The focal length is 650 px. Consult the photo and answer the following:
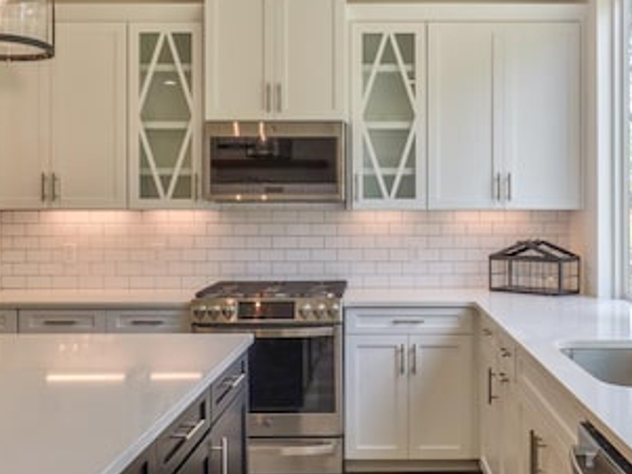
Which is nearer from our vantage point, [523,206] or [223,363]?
[223,363]

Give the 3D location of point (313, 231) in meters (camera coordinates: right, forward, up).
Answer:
(0.00, 3.87, 0.03)

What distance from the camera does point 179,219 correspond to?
3929 mm

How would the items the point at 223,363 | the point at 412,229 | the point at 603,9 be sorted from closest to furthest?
the point at 223,363
the point at 603,9
the point at 412,229

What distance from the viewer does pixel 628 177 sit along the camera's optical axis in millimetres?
3176

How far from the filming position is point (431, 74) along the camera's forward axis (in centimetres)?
348

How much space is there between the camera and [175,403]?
1610 mm

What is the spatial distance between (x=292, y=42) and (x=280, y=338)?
1543 millimetres

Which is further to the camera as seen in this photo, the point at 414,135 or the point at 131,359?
the point at 414,135

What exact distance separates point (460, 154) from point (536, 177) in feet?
1.43

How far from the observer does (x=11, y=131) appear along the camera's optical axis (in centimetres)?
372

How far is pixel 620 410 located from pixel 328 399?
6.71 ft

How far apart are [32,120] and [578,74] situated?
9.75 feet

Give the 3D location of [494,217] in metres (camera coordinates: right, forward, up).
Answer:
(1.06, 3.76, 0.12)

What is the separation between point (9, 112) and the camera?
372 centimetres

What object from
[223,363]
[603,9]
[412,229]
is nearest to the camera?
[223,363]

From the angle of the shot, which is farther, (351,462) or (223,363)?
(351,462)

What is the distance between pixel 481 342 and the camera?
10.3 feet

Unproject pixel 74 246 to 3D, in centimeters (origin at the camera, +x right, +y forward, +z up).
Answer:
(-139, 402, -5)

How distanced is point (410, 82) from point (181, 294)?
172cm

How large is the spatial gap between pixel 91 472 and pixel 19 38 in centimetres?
115

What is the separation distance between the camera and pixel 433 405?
330cm

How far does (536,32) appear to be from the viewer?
3.43 metres
